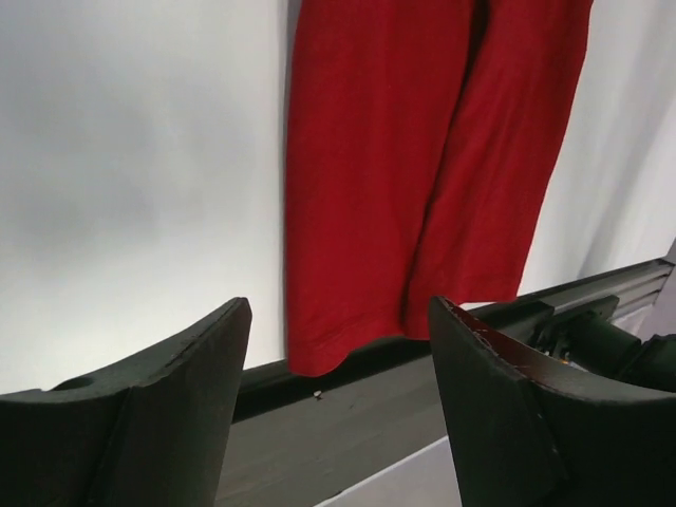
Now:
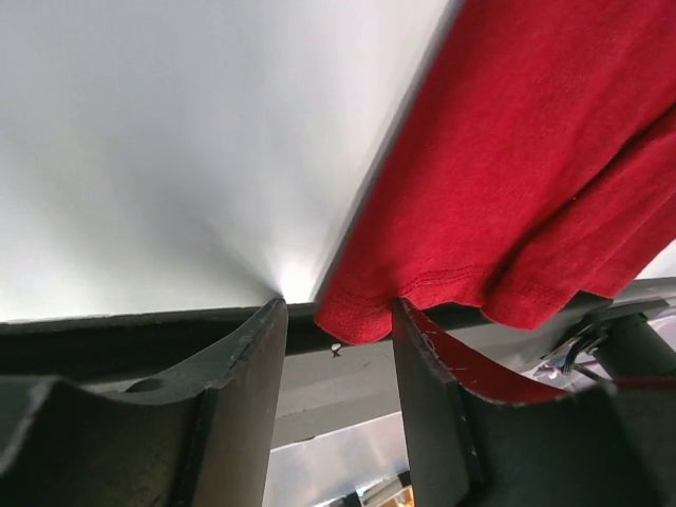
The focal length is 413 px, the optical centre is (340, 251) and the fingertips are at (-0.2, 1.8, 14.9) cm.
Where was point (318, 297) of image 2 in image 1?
[286, 355]
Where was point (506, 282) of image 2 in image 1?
[411, 310]
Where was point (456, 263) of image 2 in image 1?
[367, 307]
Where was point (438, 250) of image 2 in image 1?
[348, 301]
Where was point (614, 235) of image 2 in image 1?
[459, 258]
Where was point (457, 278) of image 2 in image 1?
[374, 318]
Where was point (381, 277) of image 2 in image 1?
[312, 326]
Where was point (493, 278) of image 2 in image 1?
[400, 311]
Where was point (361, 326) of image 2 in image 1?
[314, 362]
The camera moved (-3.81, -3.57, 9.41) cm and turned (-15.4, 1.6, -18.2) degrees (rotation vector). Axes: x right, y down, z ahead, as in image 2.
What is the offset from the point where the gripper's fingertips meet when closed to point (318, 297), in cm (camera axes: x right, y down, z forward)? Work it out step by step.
Match in image 1: (286, 355)
Lens distortion: small
With the camera's turn undone = (286, 355) rotated by (15.4, -1.6, 18.2) degrees = (264, 221)
Shift in y = 221 - 297 = -76 px
Pixels from centre = 221 - 251 = -30 px
Depth = (focal length * move down - pixels from centre * move ahead) / shift = (413 * (-3.57) - (-30) * 9.41) / (-76) = (-1474.41 - (-282.3)) / (-76) = -1192.11 / (-76) = 15.7 cm
Right of the camera = (x - centre x) * depth / focal length = (318 - 340) * 15.7 / 413 = -0.8 cm
Down from the camera = (y - centre y) * depth / focal length = (297 - 251) * 15.7 / 413 = 1.7 cm
From the fingertips = (right, down, depth) - fingertips = (-0.8, 1.7, 15.7) - (-0.2, 1.8, 14.9) = (-0.6, -0.1, 0.8) cm
Is that point where the fingertips would close? yes
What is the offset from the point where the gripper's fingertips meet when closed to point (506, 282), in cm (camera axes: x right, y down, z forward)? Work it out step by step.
Match in image 1: (411, 310)
Lens distortion: small
With the camera's turn undone = (411, 310) rotated by (15.4, -1.6, 18.2) degrees = (395, 217)
Shift in x = 395 - 506 = -111 px
Pixels from centre = 395 - 340 = 55 px
Depth = (focal length * move right - pixels from centre * move ahead) / shift = (413 * (-3.81) - 55 * 9.41) / (-111) = (-1573.53 - 517.55) / (-111) = -2091.08 / (-111) = 18.8 cm
Right of the camera = (x - centre x) * depth / focal length = (506 - 340) * 18.8 / 413 = 7.6 cm
Down from the camera = (y - centre y) * depth / focal length = (282 - 251) * 18.8 / 413 = 1.4 cm
From the fingertips = (right, down, depth) - fingertips = (7.6, 1.4, 18.8) - (-0.2, 1.8, 14.9) = (7.8, -0.4, 3.9) cm
Is that point where the fingertips would close? no
